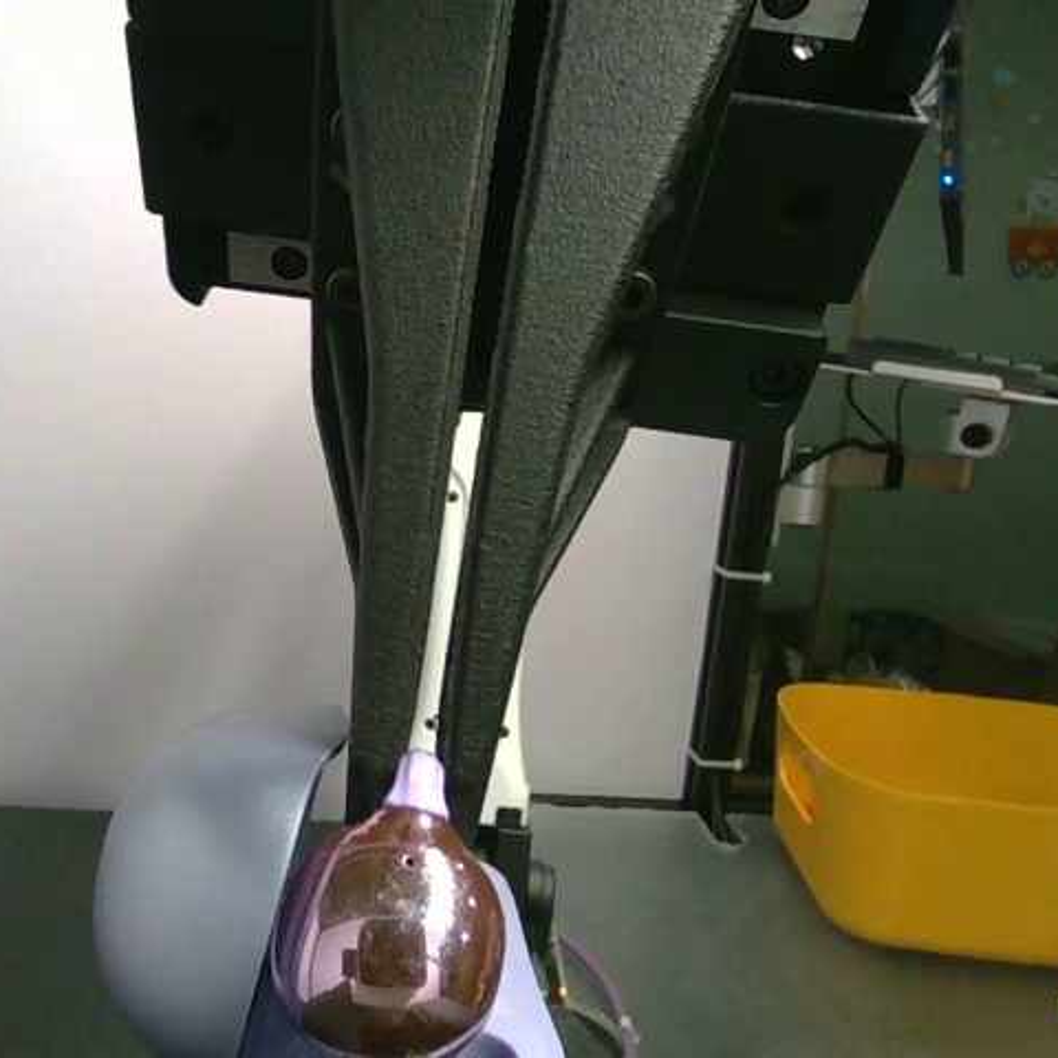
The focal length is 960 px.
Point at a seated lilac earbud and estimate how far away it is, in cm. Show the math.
Location: (389, 931)
Edge pixels: (320, 849), (492, 1006)
Apparent size = √((492 - 320)² + (1006 - 849)²) = 233 px
Real size ≈ 1.8 cm
Distance from the camera = focal length · real size / apparent size = 960 · 1.8 / 233 = 7.4 cm
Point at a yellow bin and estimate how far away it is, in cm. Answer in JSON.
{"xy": [992, 836], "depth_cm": 59.1}
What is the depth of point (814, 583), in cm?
286.5
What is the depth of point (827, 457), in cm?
76.2
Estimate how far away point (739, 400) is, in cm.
13.8
